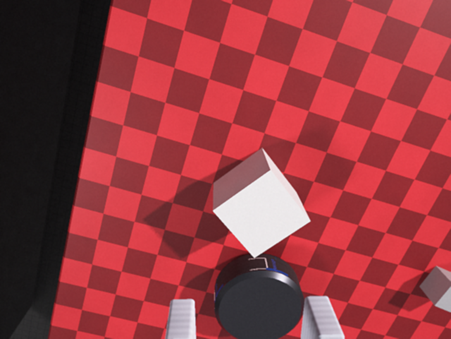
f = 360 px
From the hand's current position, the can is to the right.
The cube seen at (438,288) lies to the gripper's right.
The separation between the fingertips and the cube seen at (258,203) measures 6.6 inches.
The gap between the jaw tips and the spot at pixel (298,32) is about 9.3 inches.
